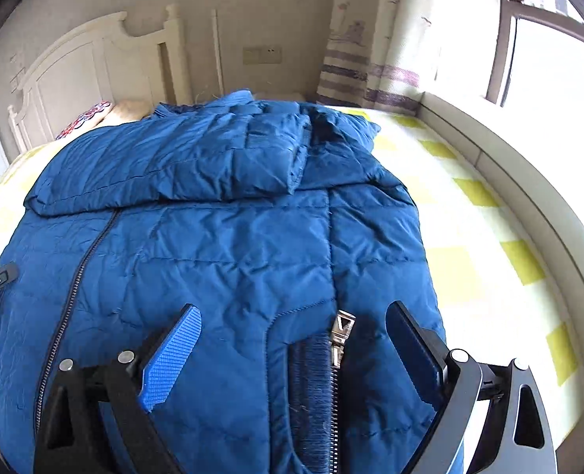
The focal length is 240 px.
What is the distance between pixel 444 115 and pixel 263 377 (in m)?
0.475

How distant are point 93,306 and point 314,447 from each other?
0.506ft

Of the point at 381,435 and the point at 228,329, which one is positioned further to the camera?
the point at 228,329

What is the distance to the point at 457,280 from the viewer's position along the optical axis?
0.512 feet

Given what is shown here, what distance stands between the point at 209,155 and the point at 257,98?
91.1 centimetres

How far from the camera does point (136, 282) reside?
0.129m

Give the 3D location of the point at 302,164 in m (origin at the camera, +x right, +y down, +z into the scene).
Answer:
(0.009, -0.060, 0.197)

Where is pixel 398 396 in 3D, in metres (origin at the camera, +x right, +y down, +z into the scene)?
(0.050, 0.075, 0.088)

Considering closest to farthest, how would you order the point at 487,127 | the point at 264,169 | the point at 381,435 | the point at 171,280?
the point at 381,435
the point at 171,280
the point at 264,169
the point at 487,127

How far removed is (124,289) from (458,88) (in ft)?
2.962

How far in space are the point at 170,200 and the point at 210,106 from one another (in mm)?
232

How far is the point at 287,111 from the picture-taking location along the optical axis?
27.1 cm

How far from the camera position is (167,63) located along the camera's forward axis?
0.785m

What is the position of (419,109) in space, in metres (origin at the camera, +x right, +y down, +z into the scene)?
(0.271, -0.274, 0.415)

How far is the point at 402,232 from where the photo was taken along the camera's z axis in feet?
0.502

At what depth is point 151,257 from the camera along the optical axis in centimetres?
14.2

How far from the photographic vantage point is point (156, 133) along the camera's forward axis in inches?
8.89

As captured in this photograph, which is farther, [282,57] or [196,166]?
[282,57]

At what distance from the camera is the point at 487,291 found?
0.480ft

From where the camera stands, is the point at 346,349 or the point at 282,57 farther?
the point at 282,57

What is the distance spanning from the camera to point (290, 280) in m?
0.134

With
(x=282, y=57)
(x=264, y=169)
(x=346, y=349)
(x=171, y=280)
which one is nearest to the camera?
(x=346, y=349)

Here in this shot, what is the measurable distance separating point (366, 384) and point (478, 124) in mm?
385
